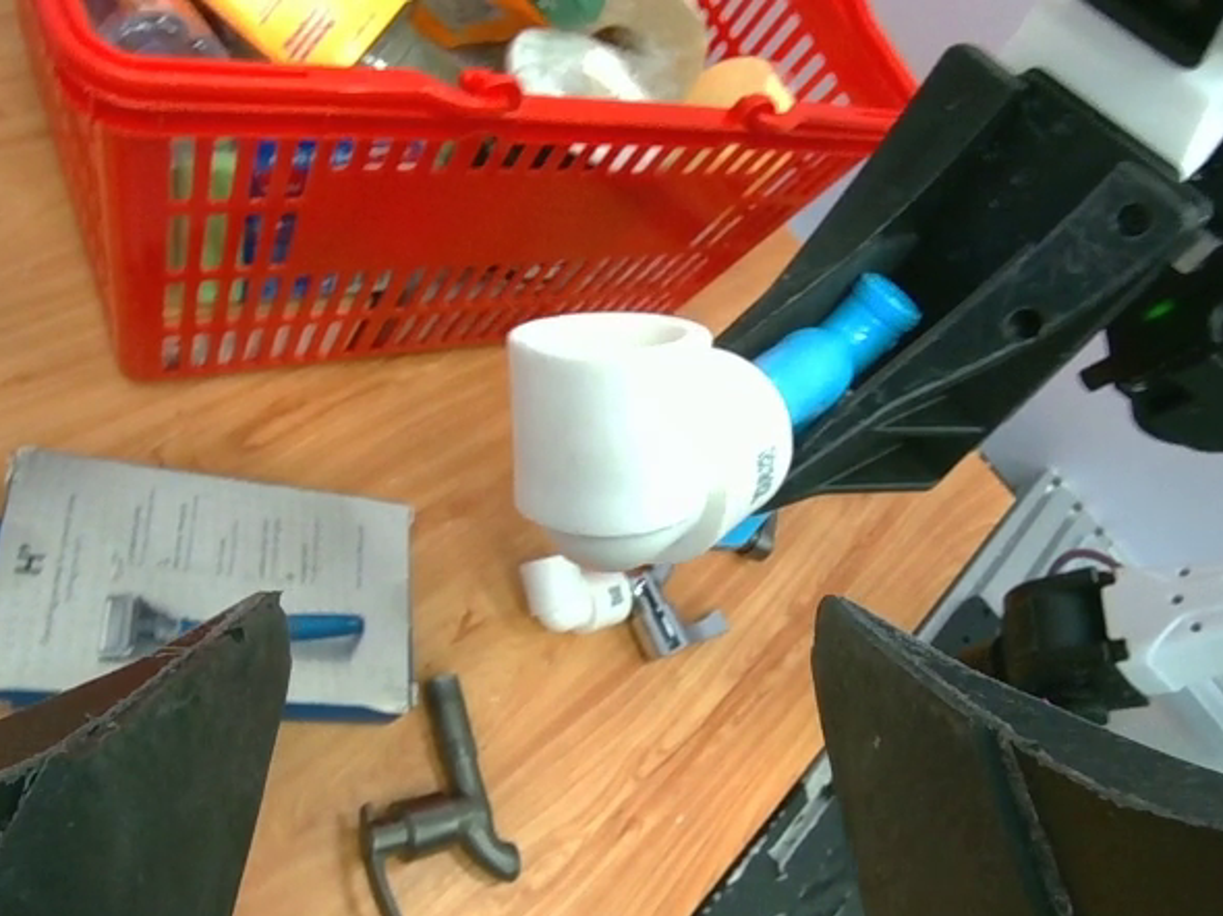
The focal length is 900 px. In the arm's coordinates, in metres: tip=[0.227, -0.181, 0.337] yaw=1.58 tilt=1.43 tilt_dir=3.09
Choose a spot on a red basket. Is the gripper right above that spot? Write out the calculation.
Red basket: at (351, 231)
Where the gripper would land: (267, 868)
Gap right in the picture: about -0.025 m, after correcting for the viewing angle (in raw pixels, the point is right of the landing spot)
Gap up in the picture: about 0.252 m
Picture right, in the arm's axes = (cos(yaw), sin(yaw)) = (cos(1.58), sin(1.58)) = (-0.009, 1.000)
Picture up, in the arm's axes = (-sin(yaw), cos(yaw)) = (-1.000, -0.009)
Move = gap right * picture right + gap up * picture up = -0.025 * (-0.009, 1.000) + 0.252 * (-1.000, -0.009) = (-0.252, -0.027) m
New position = tip + move = (0.227, -0.181) + (-0.252, -0.027) = (-0.025, -0.208) m
Distance to move = sqrt((-0.252)^2 + (-0.027)^2) = 0.253 m
Lined up (within 0.02 m)? 0.253 >= 0.02, so no
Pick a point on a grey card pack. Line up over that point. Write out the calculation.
Grey card pack: at (183, 583)
Where the gripper would land: (267, 868)
Gap right in the picture: about -0.062 m
Gap up in the picture: about 0.118 m
Picture right, in the arm's axes = (cos(yaw), sin(yaw)) = (cos(1.58), sin(1.58)) = (-0.009, 1.000)
Picture up, in the arm's axes = (-sin(yaw), cos(yaw)) = (-1.000, -0.009)
Move = gap right * picture right + gap up * picture up = -0.062 * (-0.009, 1.000) + 0.118 * (-1.000, -0.009) = (-0.117, -0.063) m
New position = tip + move = (0.227, -0.181) + (-0.117, -0.063) = (0.110, -0.244) m
Distance to move = sqrt((-0.117)^2 + (-0.063)^2) = 0.133 m
Lined up before the move (within 0.02 m)? 0.133 >= 0.02, so no
